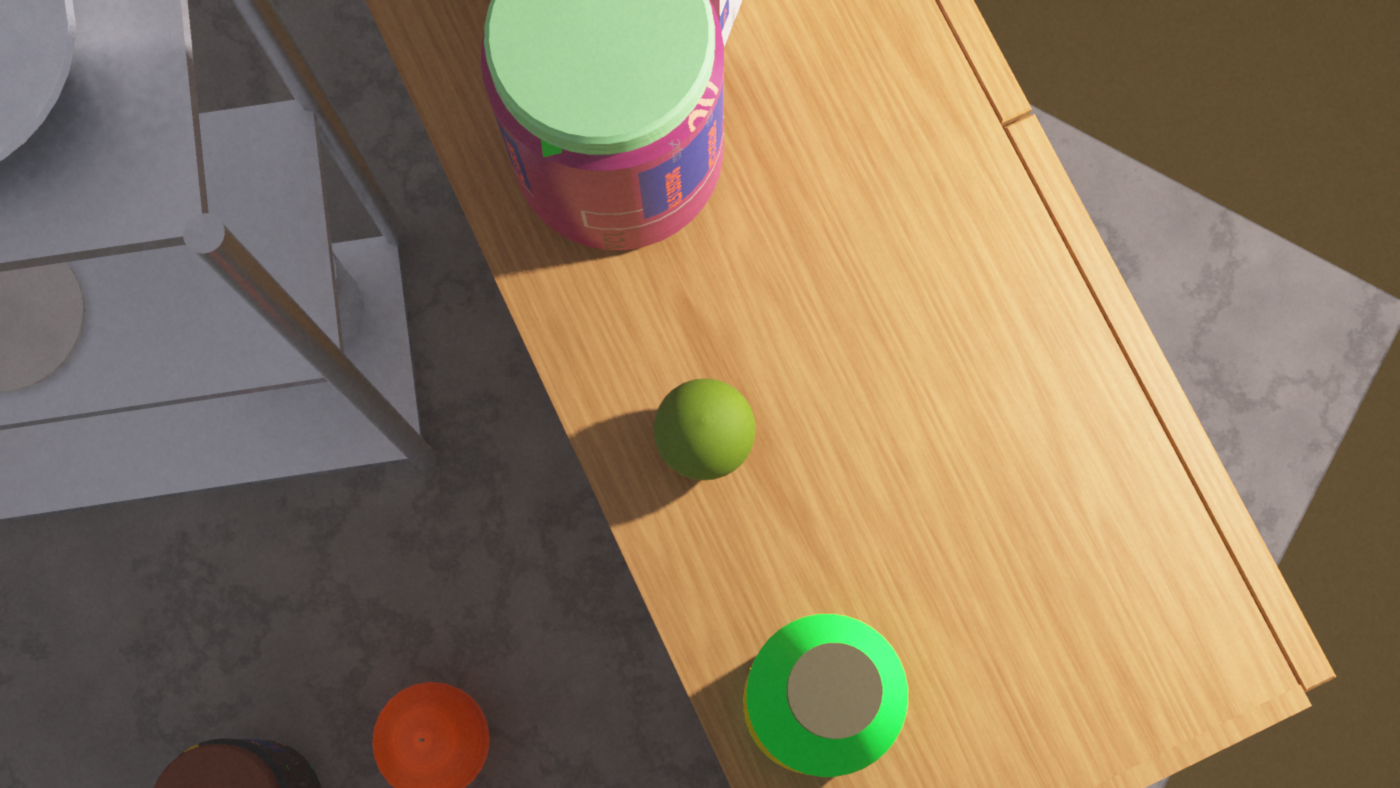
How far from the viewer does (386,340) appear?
1295 millimetres

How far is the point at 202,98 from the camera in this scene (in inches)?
52.90

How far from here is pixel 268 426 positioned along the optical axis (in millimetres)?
1283

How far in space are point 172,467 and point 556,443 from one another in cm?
27.0

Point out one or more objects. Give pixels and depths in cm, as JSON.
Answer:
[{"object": "bottle", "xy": [825, 696], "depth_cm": 57.1}, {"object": "jar", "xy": [609, 112], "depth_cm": 62.0}]

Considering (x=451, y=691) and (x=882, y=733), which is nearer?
(x=882, y=733)

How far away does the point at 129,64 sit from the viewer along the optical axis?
29.47 inches

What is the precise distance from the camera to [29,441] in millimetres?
1283

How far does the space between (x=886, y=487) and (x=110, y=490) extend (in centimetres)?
73.9

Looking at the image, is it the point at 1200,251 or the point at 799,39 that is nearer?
the point at 799,39

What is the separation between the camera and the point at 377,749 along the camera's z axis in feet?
3.921

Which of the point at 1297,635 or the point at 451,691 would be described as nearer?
the point at 1297,635

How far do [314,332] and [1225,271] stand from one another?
70.6 centimetres

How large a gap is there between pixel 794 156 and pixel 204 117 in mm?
435

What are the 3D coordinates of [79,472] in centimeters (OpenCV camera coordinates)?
(-43.7, 5.5, 127.8)

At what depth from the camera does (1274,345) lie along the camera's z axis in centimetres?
129.9

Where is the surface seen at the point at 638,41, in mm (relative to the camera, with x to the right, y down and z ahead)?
(-21, -121, 625)

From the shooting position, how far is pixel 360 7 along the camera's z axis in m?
1.357
